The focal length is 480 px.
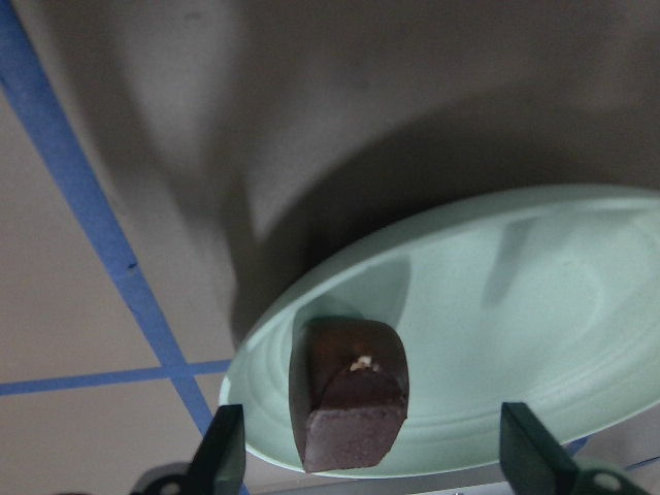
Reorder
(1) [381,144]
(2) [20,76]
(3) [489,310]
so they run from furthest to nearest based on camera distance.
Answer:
(3) [489,310] > (1) [381,144] > (2) [20,76]

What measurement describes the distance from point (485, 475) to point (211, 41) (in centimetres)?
35.1

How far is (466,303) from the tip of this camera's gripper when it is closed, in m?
0.056

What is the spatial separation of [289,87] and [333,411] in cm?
9.2

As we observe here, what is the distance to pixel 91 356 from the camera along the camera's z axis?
0.179 metres

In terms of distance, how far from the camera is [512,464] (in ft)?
0.455

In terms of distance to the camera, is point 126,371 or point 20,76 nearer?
point 20,76

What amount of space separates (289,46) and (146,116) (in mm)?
36

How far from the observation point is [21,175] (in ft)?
0.382

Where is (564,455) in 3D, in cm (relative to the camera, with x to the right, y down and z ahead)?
(5.7, 5.1, 11.7)

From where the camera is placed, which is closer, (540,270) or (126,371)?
(540,270)

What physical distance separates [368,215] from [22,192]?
9.2 cm

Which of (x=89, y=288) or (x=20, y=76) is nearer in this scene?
(x=20, y=76)

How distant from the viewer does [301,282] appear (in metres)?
0.134

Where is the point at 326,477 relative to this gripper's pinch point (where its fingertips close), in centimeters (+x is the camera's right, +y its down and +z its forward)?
(-1.7, 10.1, 16.8)

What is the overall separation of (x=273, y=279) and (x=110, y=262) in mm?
50

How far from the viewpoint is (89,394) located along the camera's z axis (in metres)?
0.201

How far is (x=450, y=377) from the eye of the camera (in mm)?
222

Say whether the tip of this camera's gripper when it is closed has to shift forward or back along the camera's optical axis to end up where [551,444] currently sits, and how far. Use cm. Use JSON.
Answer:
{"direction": "back", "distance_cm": 3.9}

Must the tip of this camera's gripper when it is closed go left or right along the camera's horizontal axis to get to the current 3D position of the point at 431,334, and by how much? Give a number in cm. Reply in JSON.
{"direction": "right", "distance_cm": 2.7}

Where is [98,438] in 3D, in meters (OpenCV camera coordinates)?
(-0.117, 0.095, 0.235)

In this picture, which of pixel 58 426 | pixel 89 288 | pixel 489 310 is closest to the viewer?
pixel 89 288

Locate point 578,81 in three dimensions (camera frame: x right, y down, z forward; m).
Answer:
(0.060, -0.040, 0.116)

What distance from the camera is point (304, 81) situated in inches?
4.24

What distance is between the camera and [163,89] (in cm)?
10.5

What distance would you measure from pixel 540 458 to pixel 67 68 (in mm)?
141

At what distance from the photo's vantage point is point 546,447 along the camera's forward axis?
0.396 ft
